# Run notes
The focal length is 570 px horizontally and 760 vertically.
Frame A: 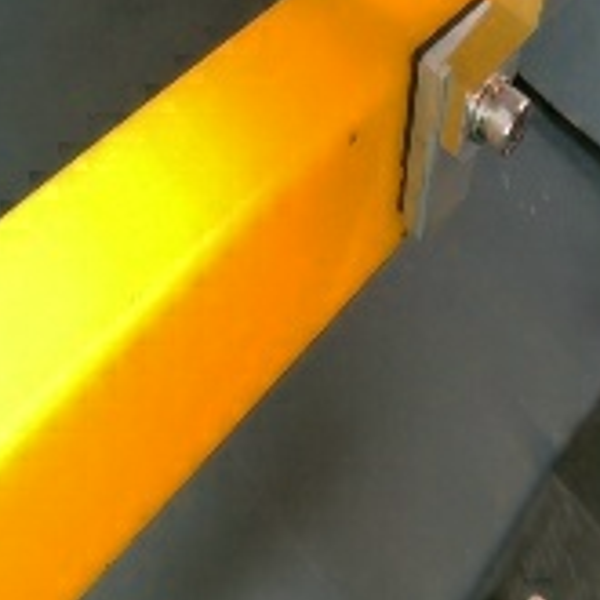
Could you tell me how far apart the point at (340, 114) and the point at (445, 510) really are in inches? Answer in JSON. {"result_in": 7.3}
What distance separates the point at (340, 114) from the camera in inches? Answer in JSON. {"result_in": 4.5}
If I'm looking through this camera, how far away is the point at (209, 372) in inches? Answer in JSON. {"result_in": 4.6}
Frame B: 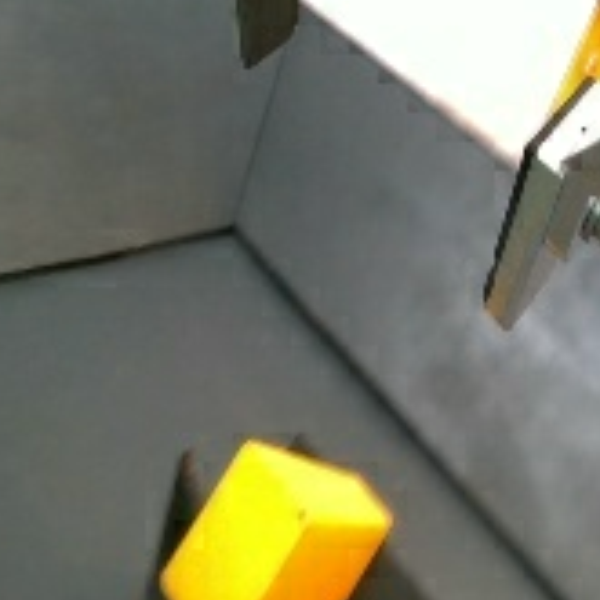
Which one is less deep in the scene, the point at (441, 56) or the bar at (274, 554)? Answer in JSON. {"result": "bar at (274, 554)"}
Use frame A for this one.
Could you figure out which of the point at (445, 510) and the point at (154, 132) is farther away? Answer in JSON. {"result": "point at (445, 510)"}
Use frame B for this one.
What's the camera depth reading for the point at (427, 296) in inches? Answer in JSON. {"result_in": 19.3}
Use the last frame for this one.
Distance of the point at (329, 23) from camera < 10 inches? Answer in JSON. {"result": false}
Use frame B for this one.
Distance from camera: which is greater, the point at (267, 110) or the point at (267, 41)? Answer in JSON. {"result": "point at (267, 110)"}
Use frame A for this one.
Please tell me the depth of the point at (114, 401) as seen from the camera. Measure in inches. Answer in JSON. {"result_in": 4.0}
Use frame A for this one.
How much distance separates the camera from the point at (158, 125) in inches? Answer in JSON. {"result_in": 4.5}
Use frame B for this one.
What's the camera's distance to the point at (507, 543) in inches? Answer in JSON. {"result_in": 16.5}
